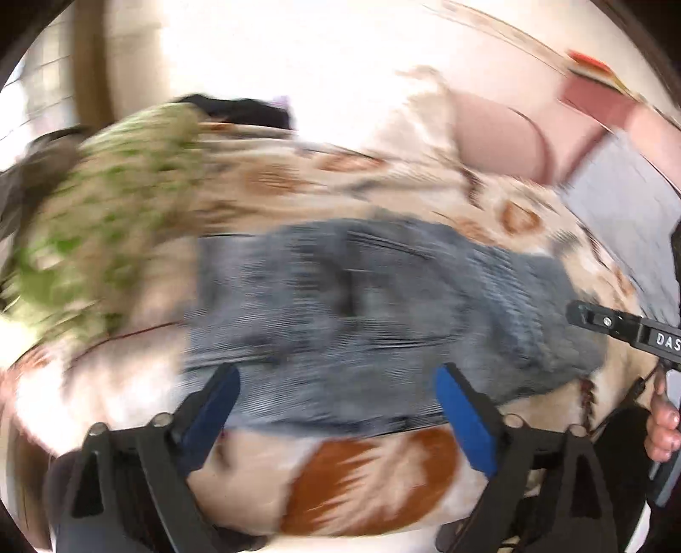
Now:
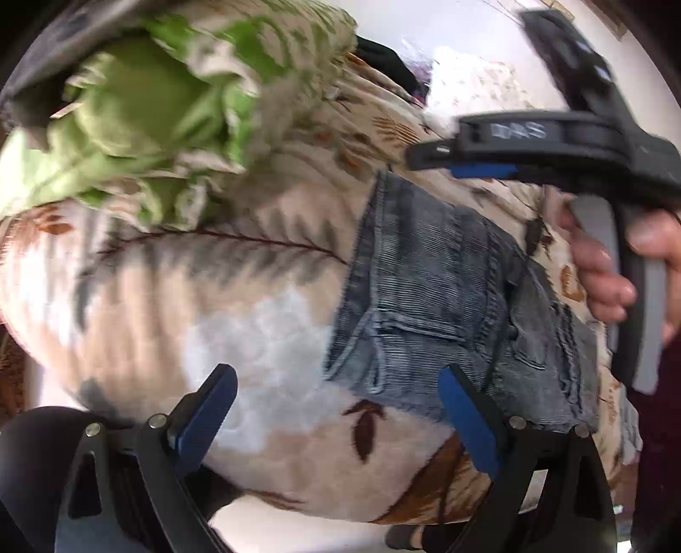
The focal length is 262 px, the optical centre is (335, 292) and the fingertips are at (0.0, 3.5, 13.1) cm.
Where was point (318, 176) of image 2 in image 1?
[172, 267]
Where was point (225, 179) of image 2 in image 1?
[102, 305]
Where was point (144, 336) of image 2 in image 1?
[91, 412]
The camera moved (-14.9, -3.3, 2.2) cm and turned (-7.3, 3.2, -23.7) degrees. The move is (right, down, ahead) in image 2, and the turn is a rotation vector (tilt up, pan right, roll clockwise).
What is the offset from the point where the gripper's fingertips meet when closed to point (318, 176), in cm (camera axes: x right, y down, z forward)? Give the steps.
In image 1: (172, 267)
Lens distortion: too large to triangulate
Depth by eye ≈ 21.1 cm
Right of the camera ≈ -1.5 cm
Down from the camera ≈ -10.0 cm
Offset = (right, down, depth) − fingertips = (-1.5, -10.0, 21.1) − (0.0, 3.5, 13.1) = (-1.5, -13.5, 8.0) cm
Between the fingers? no
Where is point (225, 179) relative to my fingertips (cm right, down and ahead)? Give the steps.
In image 1: (102, 305)
Lens distortion: too large to triangulate
Depth by eye ≈ 13.6 cm
Right of the camera ≈ -6.6 cm
Down from the camera ≈ -6.7 cm
Offset = (right, down, depth) − fingertips = (-6.6, -6.7, 13.6) − (0.0, 3.5, 13.1) = (-6.6, -10.2, 0.5) cm
Between the fingers? no
